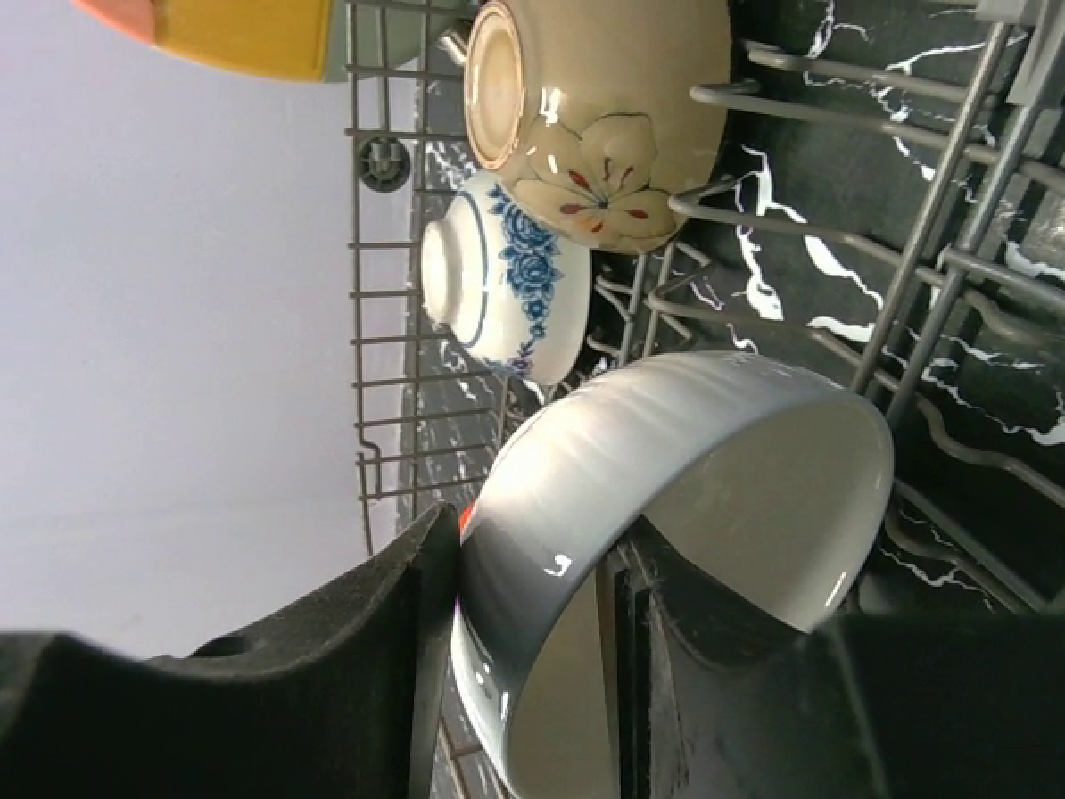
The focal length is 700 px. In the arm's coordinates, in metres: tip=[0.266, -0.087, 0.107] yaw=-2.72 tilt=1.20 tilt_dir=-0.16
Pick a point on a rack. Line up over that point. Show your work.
Rack: at (953, 280)
Where the gripper would land: (756, 467)
Offset right in the picture ≈ 0.016 m
Offset up in the picture ≈ 0.046 m
Picture right, in the arm's axes = (cos(yaw), sin(yaw)) = (cos(-2.72), sin(-2.72)) = (-0.912, -0.409)
Picture up, in the arm's axes = (-sin(yaw), cos(yaw)) = (0.409, -0.912)
Move = offset right × picture right + offset up × picture up = 0.016 × (-0.912, -0.409) + 0.046 × (0.409, -0.912) = (0.004, -0.048) m
Target = tip + move = (0.266, -0.087) + (0.004, -0.048) = (0.270, -0.135) m
Distance to move = √(0.004² + (-0.048)²) = 0.048 m
Lined up before moving (within 0.02 m)? 0.048 ≥ 0.02, so no
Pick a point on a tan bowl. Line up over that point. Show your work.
Tan bowl: at (589, 125)
Where the gripper would land: (756, 467)
Offset right in the picture ≈ -0.074 m
Offset up in the picture ≈ 0.082 m
Picture right, in the arm's axes = (cos(yaw), sin(yaw)) = (cos(-2.72), sin(-2.72)) = (-0.912, -0.409)
Picture up, in the arm's axes = (-sin(yaw), cos(yaw)) = (0.409, -0.912)
Move = offset right × picture right + offset up × picture up = -0.074 × (-0.912, -0.409) + 0.082 × (0.409, -0.912) = (0.101, -0.045) m
Target = tip + move = (0.266, -0.087) + (0.101, -0.045) = (0.367, -0.132) m
Distance to move = √(0.101² + (-0.045)²) = 0.111 m
Lined up before moving (within 0.02 m)? 0.111 ≥ 0.02, so no
